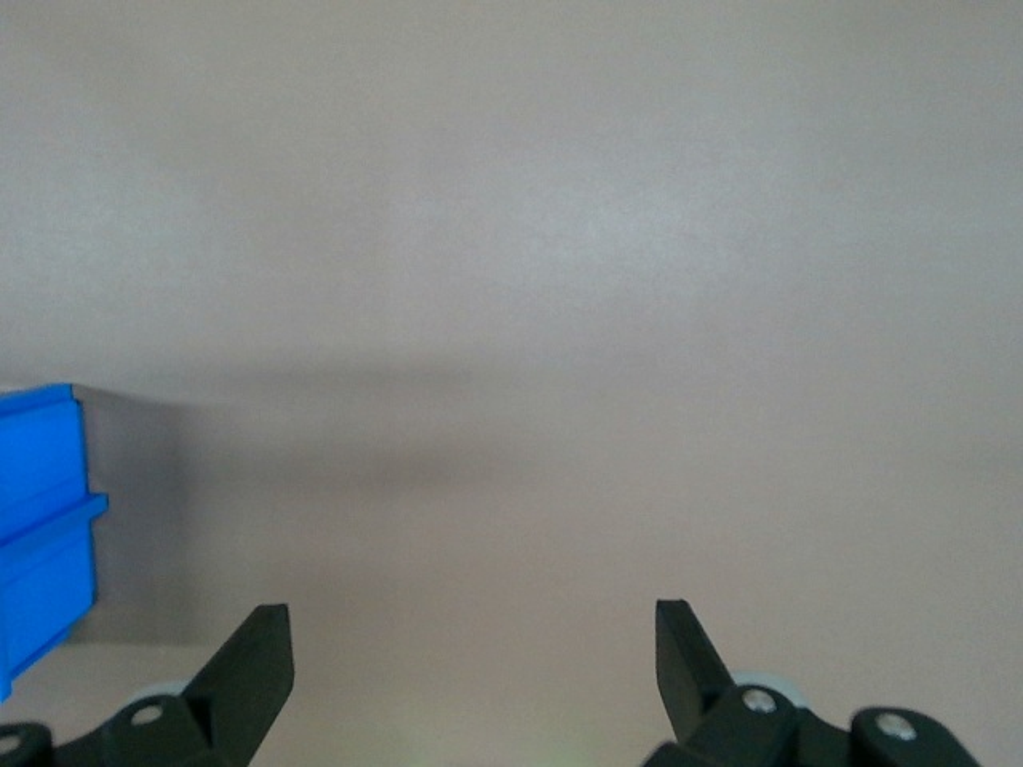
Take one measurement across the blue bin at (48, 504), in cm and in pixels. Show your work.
Real size ≈ 25.0 cm
Edge pixels: (53, 385), (53, 646)
Apparent size = 646 - 385 = 261 px
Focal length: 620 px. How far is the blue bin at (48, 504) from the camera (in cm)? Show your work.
Depth = focal length * real size / apparent size = 620 * 25.0 / 261 = 59.4 cm
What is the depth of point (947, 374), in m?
0.631
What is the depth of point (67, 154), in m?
0.584
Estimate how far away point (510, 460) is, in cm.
64.1
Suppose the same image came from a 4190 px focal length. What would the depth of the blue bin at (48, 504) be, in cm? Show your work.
Depth = focal length * real size / apparent size = 4190 * 25.0 / 261 = 401.3 cm
